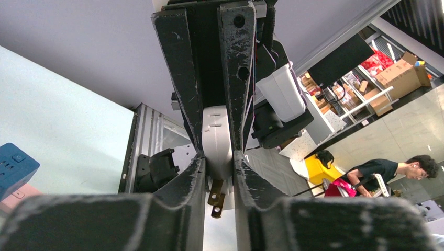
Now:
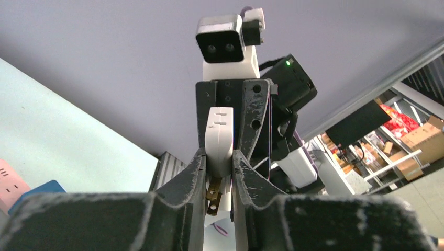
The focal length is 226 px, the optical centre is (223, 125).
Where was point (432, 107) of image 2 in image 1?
[407, 43]
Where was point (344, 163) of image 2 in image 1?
[323, 104]
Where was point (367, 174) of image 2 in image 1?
[343, 113]
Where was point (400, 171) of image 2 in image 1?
[372, 108]
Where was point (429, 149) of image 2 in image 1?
[400, 85]
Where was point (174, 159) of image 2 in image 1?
[151, 111]
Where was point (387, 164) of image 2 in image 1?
[361, 102]
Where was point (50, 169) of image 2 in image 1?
[5, 131]
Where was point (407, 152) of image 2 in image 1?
[380, 90]
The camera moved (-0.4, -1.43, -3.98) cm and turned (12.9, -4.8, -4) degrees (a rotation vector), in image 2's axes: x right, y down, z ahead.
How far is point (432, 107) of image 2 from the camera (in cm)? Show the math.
Match in image 1: (407, 43)
Lens distortion: small
With the camera's turn undone = (407, 43) rotated by (-12.9, 4.8, 4) degrees = (434, 107)
Shift in x = 434 - 432 = 2 px, too small to triangulate
Depth ≈ 368.8 cm
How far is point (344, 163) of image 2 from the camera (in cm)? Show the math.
Match in image 1: (323, 104)
Lens distortion: small
With the camera's turn undone = (323, 104) rotated by (-12.9, 4.8, 4) degrees = (347, 163)
Shift in x = 347 - 344 = 3 px, too small to triangulate
Depth ≈ 384.1 cm
